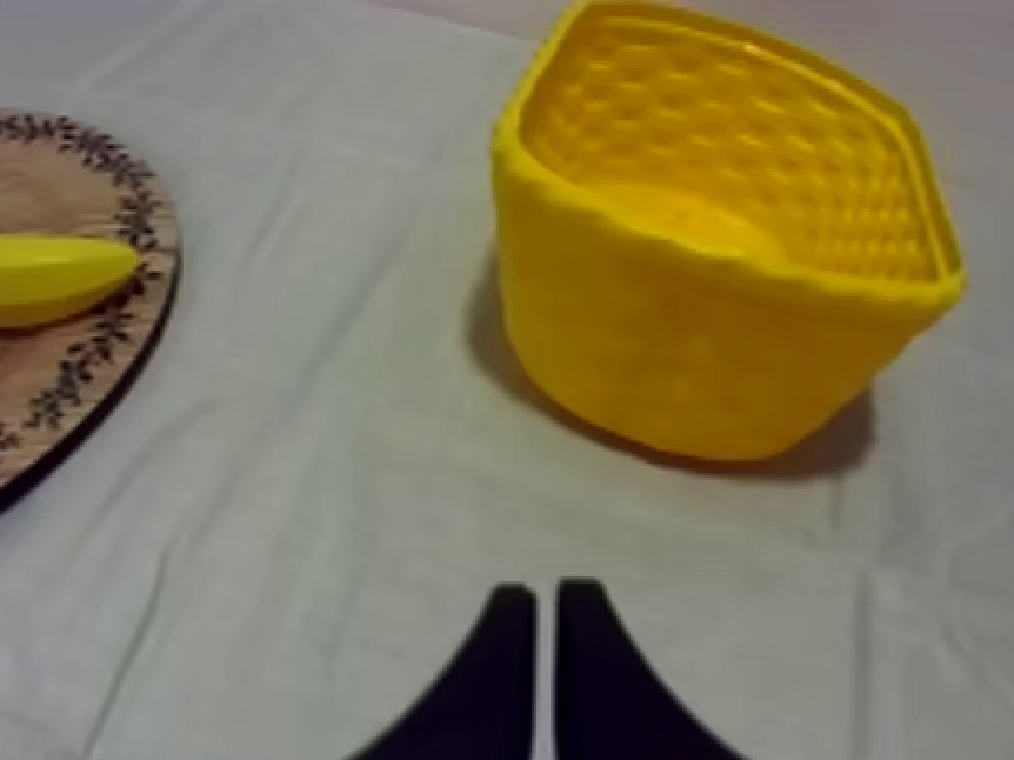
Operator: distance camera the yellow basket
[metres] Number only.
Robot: 0.47
